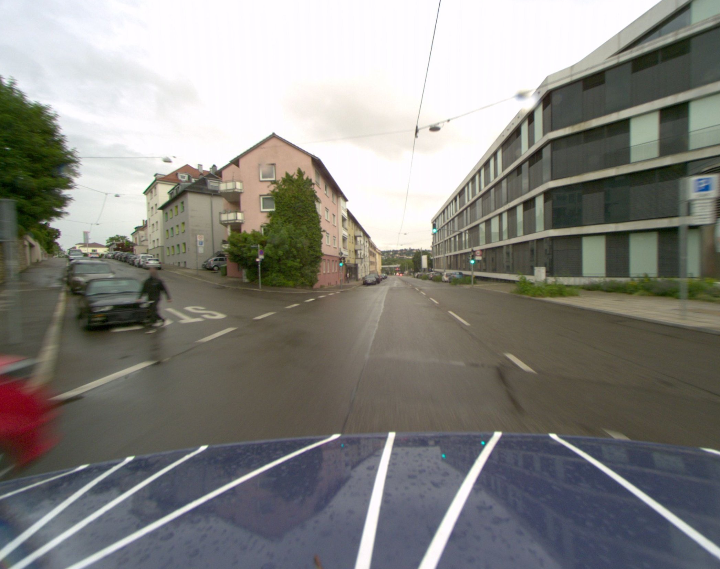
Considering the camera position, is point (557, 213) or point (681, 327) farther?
point (557, 213)

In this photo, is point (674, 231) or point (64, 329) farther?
point (674, 231)

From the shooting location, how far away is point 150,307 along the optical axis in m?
9.06

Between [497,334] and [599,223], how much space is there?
1846cm

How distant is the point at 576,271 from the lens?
21.0 meters

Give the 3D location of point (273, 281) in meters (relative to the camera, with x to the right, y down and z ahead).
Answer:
(-6.95, -0.26, 26.66)

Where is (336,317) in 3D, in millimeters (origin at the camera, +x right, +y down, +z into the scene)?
(-765, 1168, 11403)

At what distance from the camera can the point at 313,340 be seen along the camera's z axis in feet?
26.3

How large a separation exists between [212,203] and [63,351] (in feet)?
134

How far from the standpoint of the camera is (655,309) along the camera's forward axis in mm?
9881

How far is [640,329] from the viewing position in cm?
742

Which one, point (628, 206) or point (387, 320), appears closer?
point (387, 320)

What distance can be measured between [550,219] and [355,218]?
39.0 meters

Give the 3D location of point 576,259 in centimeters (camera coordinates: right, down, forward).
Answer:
(1562, -178, 2096)

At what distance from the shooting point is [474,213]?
147 feet

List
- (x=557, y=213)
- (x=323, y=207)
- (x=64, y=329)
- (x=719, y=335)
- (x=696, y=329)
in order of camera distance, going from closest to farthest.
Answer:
(x=719, y=335) → (x=696, y=329) → (x=64, y=329) → (x=557, y=213) → (x=323, y=207)

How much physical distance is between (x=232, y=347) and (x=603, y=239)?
76.5 feet

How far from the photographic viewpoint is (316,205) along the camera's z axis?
1146 inches

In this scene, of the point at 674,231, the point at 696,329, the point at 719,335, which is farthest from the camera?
the point at 674,231

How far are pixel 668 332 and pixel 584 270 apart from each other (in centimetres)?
1583

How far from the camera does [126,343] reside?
330 inches

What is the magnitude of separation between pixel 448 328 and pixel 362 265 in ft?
206

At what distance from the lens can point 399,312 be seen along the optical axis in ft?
39.8
